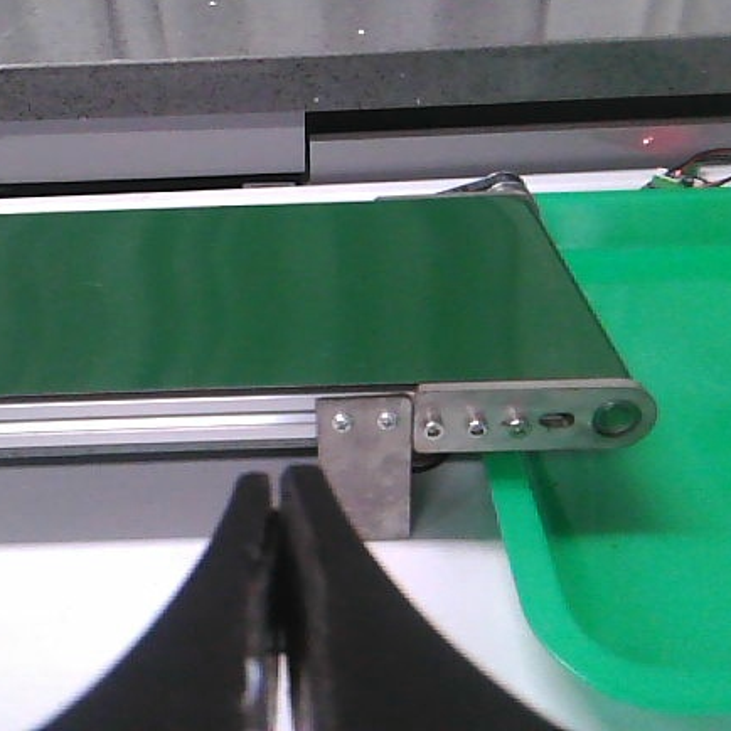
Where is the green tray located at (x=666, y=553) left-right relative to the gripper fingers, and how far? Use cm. 14 cm to the right
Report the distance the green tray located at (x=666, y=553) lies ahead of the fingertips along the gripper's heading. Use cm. 16 cm
